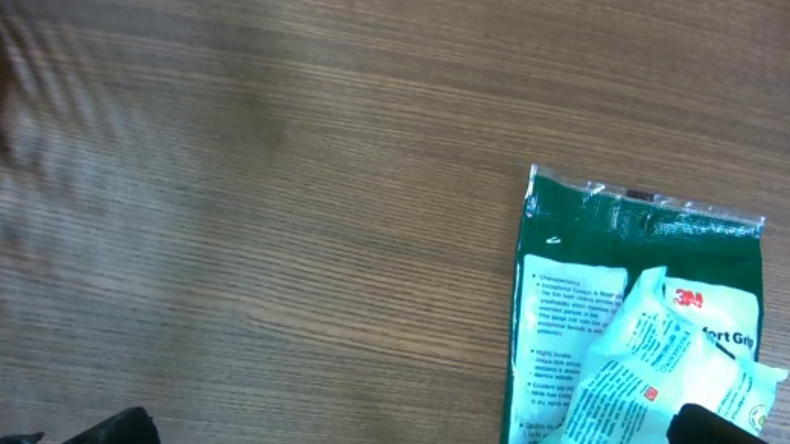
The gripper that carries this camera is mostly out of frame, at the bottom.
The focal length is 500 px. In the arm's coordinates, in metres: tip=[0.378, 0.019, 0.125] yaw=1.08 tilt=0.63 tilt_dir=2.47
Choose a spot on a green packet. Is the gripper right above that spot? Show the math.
Green packet: pixel (603, 230)
Going straight down, the gripper lands at: (376, 380)
Error right in the picture: about 0.112 m
Error up in the picture: about 0.073 m
Picture right, in the arm's axes = (cos(yaw), sin(yaw)) = (cos(1.08), sin(1.08)) = (0.471, 0.882)
Picture up, in the arm's axes = (-sin(yaw), cos(yaw)) = (-0.882, 0.471)
Move = error right * picture right + error up * picture up = 0.112 * (0.471, 0.882) + 0.073 * (-0.882, 0.471) = (-0.012, 0.133) m
Goal = tip + move = (0.378, 0.019) + (-0.012, 0.133) = (0.366, 0.152) m
Distance to move = sqrt((-0.012)^2 + 0.133^2) = 0.134 m
Lined up (within 0.02 m)? 0.134 >= 0.02, so no
